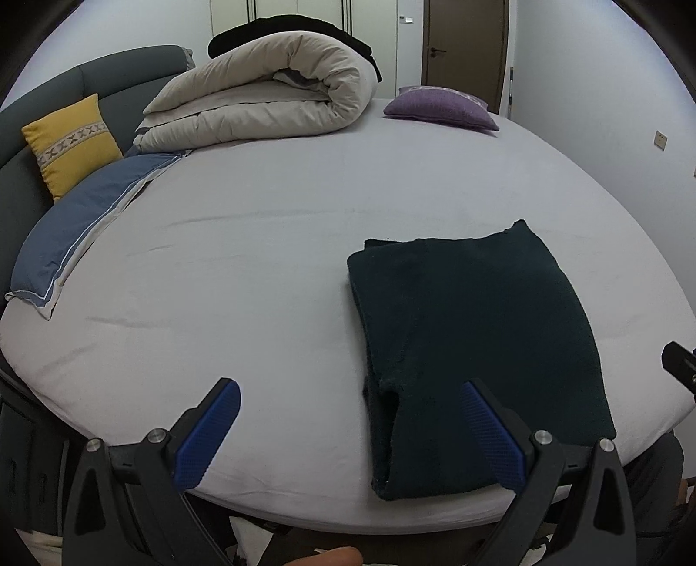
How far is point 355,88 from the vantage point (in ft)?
1.762

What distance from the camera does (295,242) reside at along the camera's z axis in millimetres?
334

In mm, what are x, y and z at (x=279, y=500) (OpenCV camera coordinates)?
(-51, 145, 153)

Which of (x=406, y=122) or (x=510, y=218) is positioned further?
(x=406, y=122)

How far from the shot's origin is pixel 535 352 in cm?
19.2

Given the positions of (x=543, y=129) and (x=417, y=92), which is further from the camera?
(x=543, y=129)

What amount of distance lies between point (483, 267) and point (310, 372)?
20.3cm

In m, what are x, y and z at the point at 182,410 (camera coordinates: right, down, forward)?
(-0.148, 0.097, 0.194)

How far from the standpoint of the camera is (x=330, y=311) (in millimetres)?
263

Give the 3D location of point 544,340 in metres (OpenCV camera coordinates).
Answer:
(0.178, 0.035, 0.196)

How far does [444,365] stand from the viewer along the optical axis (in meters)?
0.196

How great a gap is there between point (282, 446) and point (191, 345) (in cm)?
14.1

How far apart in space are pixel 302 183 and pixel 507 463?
1.590 ft

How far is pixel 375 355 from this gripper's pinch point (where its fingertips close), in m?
0.073

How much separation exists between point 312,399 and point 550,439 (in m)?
0.176

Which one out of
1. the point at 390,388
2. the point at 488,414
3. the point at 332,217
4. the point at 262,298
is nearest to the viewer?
the point at 488,414

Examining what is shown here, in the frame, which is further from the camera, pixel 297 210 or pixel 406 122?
pixel 406 122

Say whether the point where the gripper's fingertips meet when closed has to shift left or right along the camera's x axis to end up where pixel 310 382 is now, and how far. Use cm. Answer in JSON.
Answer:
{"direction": "left", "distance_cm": 3.1}

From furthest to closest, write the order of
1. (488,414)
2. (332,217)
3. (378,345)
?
(332,217) → (378,345) → (488,414)

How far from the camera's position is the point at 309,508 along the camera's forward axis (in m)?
0.150

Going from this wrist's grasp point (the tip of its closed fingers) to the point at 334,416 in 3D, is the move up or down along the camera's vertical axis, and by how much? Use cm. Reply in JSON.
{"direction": "down", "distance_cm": 5.4}

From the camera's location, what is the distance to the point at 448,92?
28.82 inches

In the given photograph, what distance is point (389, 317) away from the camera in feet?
0.733

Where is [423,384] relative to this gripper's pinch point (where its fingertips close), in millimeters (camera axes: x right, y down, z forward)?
(54, 24, 51)

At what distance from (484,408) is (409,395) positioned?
90mm

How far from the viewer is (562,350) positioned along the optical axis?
0.616 ft

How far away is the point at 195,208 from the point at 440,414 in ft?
1.643
